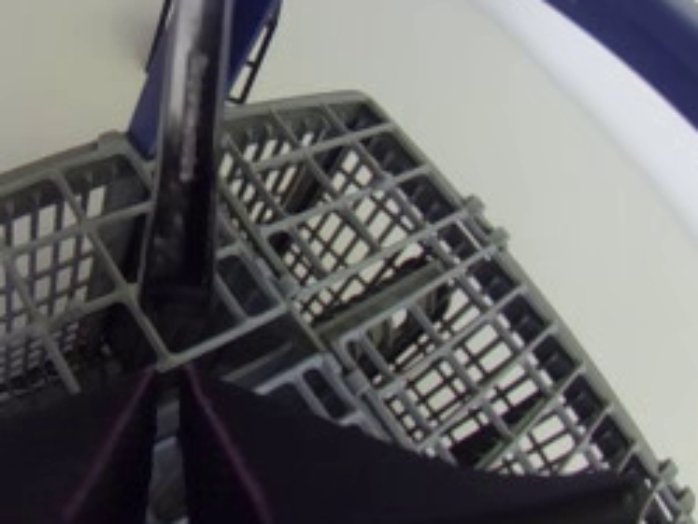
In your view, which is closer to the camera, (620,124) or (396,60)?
(396,60)

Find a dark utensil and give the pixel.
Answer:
[189,79]

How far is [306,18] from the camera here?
1.459ft

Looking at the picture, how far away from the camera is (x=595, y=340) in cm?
37.9

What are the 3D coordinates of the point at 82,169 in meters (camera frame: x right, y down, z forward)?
(-0.060, -0.021, 0.135)

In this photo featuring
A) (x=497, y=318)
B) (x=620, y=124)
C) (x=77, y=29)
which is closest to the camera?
(x=497, y=318)

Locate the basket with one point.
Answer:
(7, 306)

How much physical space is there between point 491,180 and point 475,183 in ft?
0.058

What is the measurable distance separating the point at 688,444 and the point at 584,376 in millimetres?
276

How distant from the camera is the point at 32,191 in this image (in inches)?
5.01

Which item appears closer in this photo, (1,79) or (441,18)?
(1,79)

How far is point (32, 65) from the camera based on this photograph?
0.992 ft

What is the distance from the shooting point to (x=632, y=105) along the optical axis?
546 mm

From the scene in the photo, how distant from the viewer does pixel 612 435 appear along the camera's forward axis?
0.165 meters

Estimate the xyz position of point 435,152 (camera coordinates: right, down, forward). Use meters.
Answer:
(0.058, -0.069, 0.411)

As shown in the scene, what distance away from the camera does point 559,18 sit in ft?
1.842

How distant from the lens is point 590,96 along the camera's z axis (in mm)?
571

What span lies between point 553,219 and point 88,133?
306 millimetres

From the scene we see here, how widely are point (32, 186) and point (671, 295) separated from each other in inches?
18.20
